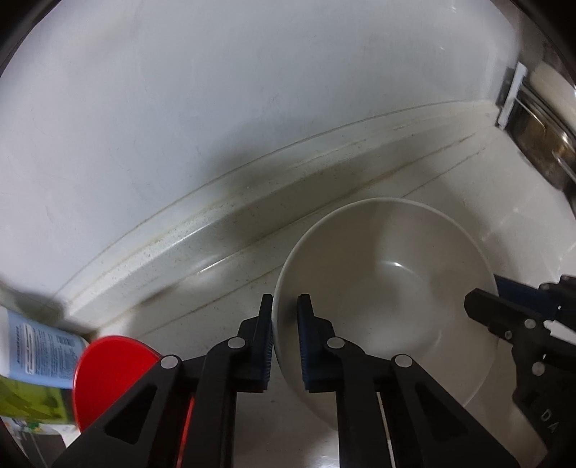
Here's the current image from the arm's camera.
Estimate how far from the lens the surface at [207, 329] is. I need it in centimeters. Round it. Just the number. 15
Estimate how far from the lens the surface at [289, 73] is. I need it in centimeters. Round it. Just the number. 10
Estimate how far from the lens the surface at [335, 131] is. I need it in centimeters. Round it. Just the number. 15
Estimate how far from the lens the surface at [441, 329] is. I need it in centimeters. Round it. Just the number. 12
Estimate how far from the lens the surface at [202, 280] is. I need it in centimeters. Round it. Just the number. 17
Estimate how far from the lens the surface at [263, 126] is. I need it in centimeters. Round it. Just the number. 12
